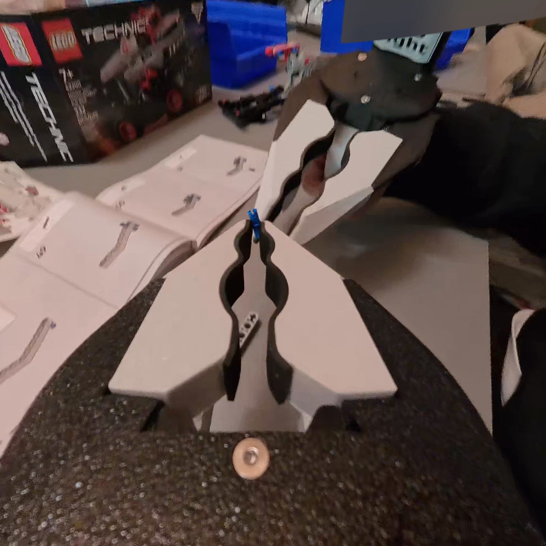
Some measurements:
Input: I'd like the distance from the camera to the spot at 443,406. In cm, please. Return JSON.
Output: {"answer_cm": 6.6}
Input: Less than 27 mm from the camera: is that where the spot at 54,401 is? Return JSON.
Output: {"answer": false}
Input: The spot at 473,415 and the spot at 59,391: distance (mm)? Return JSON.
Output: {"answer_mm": 87}
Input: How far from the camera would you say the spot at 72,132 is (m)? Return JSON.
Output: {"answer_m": 0.296}
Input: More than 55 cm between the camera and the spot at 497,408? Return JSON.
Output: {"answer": false}
